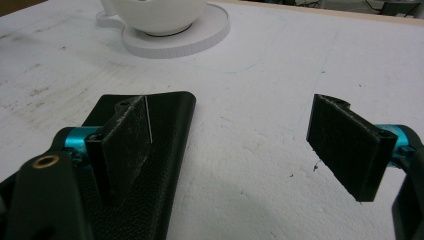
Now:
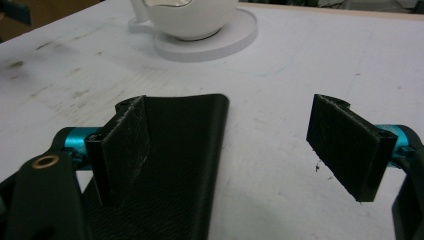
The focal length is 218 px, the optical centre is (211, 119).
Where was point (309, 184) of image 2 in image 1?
[271, 182]
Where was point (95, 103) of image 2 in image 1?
[55, 101]
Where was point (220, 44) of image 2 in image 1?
[190, 40]
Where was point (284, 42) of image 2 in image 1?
[255, 39]
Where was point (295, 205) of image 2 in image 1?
[256, 204]
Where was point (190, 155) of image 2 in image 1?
[150, 156]
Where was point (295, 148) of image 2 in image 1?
[259, 146]
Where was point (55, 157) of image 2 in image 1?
on the gripper
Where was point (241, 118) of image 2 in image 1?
[208, 116]
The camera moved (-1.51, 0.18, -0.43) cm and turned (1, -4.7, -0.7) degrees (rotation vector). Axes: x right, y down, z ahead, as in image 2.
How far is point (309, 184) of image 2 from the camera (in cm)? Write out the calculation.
In image 1: (271, 182)
Lens distortion: small
Without the rotation = (271, 182) rotated by (-1, 4.7, 0.7) degrees = (290, 189)
Parallax in x = 290 - 309 = -19 px
Pixels from centre = 290 - 211 = 79 px
Depth = (focal length * move right - pixels from centre * move ahead) / parallax = (218 * (-1.51) - 79 * (-0.43)) / (-19) = (-329.18 - (-33.97)) / (-19) = -295.21 / (-19) = 15.5 cm
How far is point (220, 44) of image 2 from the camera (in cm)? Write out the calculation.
In image 1: (190, 40)
Lens distortion: small
Without the rotation = (190, 40) rotated by (-1, 4.7, 0.7) degrees = (209, 44)
Parallax in x = 209 - 220 = -11 px
Pixels from centre = 209 - 211 = -2 px
Depth = (focal length * move right - pixels from centre * move ahead) / parallax = (218 * (-1.51) - (-2) * (-0.43)) / (-11) = (-329.18 - 0.86) / (-11) = -330.04 / (-11) = 30.0 cm
